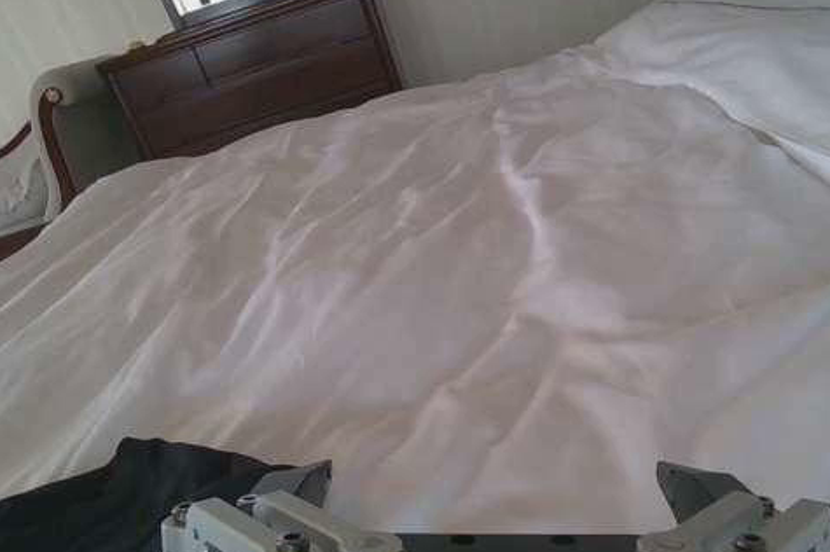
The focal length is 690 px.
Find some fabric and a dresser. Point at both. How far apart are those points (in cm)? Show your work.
Fabric: at (703, 238), depth ≈ 49.6 cm
Dresser: at (303, 55), depth ≈ 278.0 cm
Offset in the image plane ≈ 131.1 cm
Depth offset = 278.0 − 49.6 = 228.4 cm
Straight-line distance = √(offset in the image plane² + depth offset²) = √(131.1² + 228.4²) = 263.4 cm
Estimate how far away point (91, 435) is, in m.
0.51
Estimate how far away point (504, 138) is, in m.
0.94
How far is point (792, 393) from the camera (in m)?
0.33
